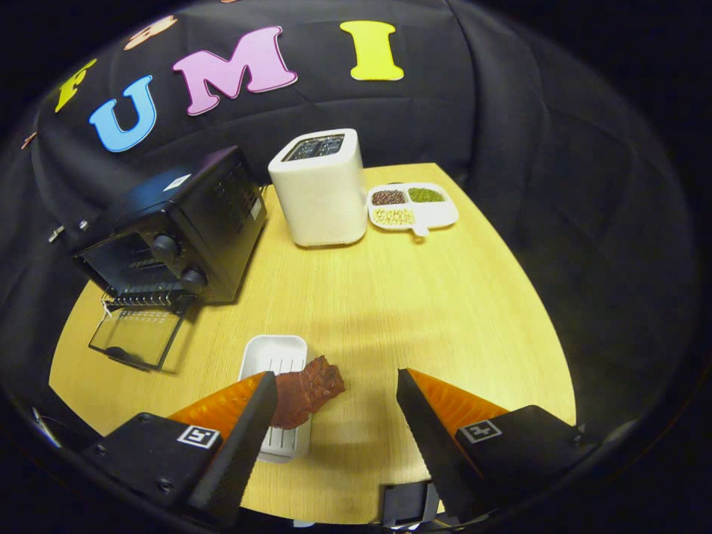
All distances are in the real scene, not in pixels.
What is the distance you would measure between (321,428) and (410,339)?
0.145 meters

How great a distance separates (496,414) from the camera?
7.5 cm

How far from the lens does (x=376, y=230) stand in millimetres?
403

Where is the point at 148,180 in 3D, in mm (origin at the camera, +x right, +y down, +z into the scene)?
(-384, -195, 317)

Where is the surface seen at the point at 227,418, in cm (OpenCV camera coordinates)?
(-5.3, 7.4, 7.5)

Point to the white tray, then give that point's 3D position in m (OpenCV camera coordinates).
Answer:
[273, 356], at (-0.088, 0.112, 0.242)

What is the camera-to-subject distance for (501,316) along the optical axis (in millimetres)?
258

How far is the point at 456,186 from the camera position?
1.623 feet

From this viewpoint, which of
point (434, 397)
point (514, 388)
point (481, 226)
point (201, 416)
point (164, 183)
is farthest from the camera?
point (481, 226)

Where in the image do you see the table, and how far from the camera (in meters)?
[387, 311], 0.289 meters

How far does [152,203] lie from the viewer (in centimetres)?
21.5

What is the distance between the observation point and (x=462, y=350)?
0.238 m

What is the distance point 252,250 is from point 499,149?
85.8 centimetres

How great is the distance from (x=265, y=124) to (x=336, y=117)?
21.2 centimetres

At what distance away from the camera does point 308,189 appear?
313 millimetres

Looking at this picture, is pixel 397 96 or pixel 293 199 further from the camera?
pixel 397 96

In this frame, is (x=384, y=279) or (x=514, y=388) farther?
(x=384, y=279)

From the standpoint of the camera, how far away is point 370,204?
449 mm

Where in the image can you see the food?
[307,391]

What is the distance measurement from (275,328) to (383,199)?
0.334 metres
